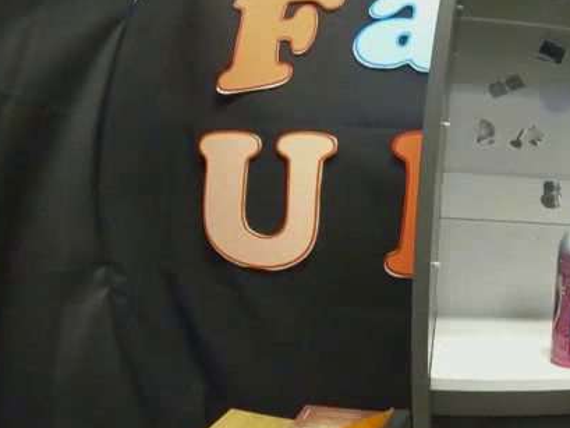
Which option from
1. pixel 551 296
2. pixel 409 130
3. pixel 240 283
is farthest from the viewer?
pixel 240 283

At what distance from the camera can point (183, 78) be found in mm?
1014

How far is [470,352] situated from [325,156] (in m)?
0.543

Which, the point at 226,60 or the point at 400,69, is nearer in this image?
the point at 400,69

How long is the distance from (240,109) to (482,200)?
0.574 meters

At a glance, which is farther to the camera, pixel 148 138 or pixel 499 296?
pixel 148 138

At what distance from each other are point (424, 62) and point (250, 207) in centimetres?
48.3

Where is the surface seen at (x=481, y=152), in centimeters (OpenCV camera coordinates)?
(28.8, -10.6, 61.0)

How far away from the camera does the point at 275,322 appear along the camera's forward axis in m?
0.909

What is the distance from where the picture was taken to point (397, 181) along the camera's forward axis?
0.819m

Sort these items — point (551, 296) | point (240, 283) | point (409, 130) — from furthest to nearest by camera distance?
point (240, 283)
point (409, 130)
point (551, 296)

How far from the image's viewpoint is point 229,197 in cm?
94.8

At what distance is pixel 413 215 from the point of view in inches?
31.71

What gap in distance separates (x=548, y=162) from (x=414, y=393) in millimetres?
446

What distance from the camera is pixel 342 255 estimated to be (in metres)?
0.855

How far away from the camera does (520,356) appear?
1.309 ft

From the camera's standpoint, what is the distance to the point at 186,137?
1004 millimetres

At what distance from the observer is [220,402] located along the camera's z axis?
0.993 metres

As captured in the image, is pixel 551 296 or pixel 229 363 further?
pixel 229 363

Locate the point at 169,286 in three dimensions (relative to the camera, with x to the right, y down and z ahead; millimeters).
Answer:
(-288, 182, 1033)

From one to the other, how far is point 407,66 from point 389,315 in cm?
56.0

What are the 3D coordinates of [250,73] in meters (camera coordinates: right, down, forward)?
(-0.100, -0.337, 0.953)

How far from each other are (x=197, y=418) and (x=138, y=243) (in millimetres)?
497
